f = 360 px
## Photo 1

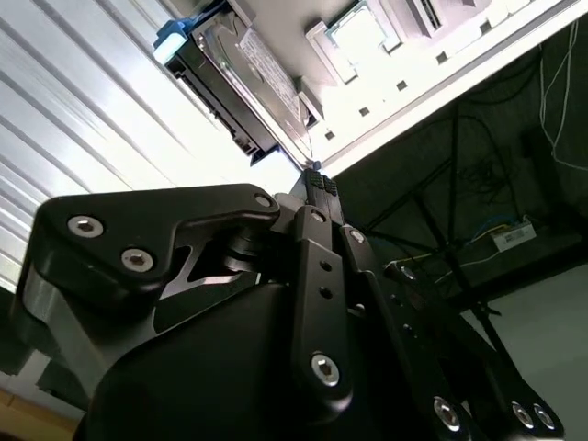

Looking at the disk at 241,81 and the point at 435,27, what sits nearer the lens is the disk at 241,81.
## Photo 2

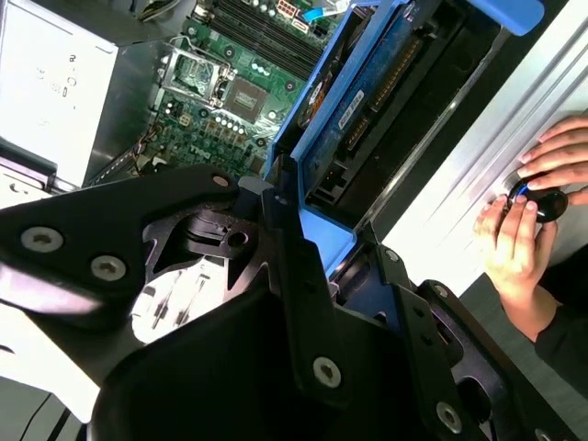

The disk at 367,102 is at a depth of 12.4 centimetres.
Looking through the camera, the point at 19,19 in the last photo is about 25.4 centimetres away.
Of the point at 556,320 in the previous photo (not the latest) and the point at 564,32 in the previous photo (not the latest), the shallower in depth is the point at 564,32 in the previous photo (not the latest).
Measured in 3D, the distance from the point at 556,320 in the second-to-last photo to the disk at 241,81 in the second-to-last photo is 179.0 centimetres.
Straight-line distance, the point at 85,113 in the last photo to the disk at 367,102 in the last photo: 25.6 centimetres.
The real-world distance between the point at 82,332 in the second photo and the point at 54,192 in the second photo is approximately 30.6 centimetres.
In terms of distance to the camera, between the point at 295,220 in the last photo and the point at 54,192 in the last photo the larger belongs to the point at 54,192 in the last photo.
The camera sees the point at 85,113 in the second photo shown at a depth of 28.7 centimetres.
